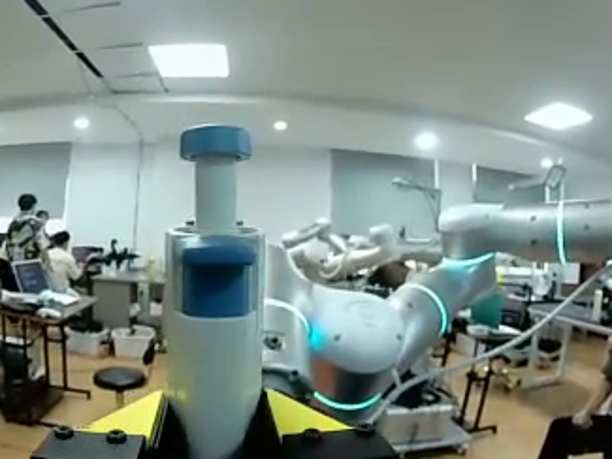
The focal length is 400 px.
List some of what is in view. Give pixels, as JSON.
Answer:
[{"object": "pipette", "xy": [211, 341]}]

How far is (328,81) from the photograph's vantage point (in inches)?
137.70

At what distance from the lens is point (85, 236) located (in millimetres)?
4509

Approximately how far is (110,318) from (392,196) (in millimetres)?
3971

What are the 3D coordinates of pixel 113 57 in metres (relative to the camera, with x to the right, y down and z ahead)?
(-1.469, -1.426, 2.736)

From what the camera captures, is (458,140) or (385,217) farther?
(385,217)

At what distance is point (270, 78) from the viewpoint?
11.227 feet

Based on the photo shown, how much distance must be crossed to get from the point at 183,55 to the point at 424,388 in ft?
9.568

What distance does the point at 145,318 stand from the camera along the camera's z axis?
377.3 cm

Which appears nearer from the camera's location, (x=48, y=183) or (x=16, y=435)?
(x=16, y=435)

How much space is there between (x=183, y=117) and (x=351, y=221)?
2568 millimetres

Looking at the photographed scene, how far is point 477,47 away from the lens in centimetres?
257.3

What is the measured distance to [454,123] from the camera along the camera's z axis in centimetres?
415.2

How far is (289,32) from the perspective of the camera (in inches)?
101.63

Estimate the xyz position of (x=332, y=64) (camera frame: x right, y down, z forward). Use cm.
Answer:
(27.0, -135.5, 313.2)

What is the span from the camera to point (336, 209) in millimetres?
5370

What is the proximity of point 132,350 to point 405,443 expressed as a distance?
100.37 inches

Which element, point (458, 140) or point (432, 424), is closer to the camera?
point (432, 424)
